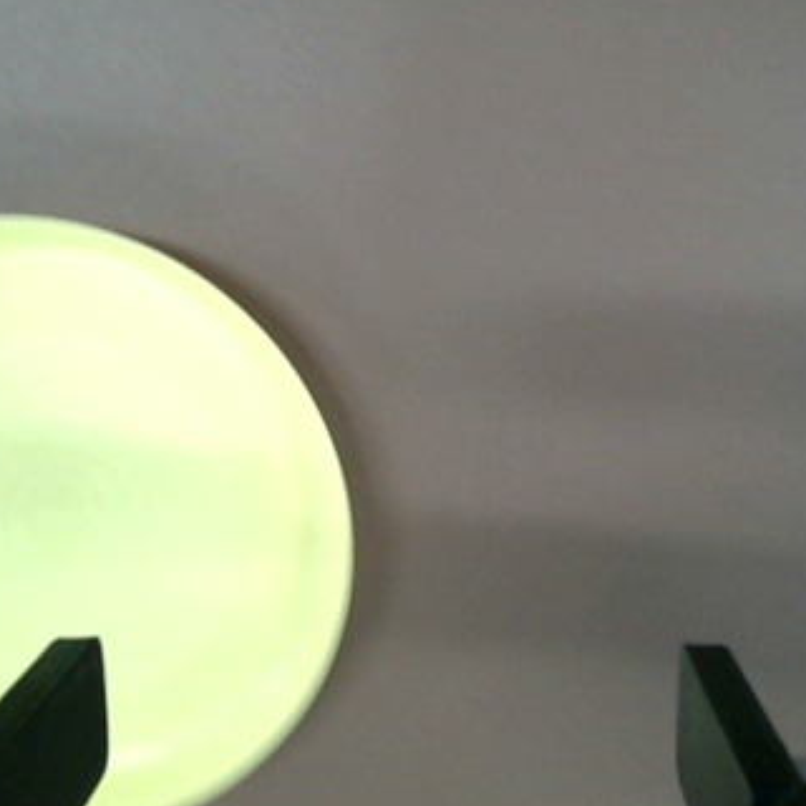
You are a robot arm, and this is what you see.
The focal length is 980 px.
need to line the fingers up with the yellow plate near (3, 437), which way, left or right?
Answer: left
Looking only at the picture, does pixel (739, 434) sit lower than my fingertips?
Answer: no
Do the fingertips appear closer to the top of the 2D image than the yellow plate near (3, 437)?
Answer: no
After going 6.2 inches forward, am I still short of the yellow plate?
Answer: no
